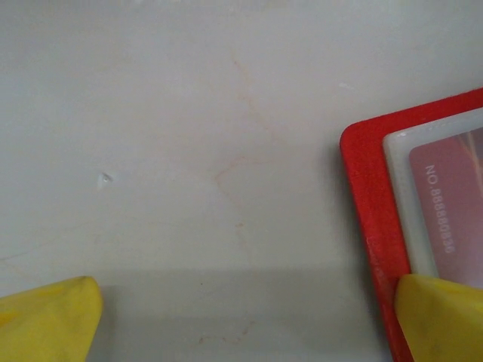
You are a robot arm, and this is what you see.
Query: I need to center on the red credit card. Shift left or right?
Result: right
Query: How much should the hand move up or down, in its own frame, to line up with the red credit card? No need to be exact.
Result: up 4 centimeters
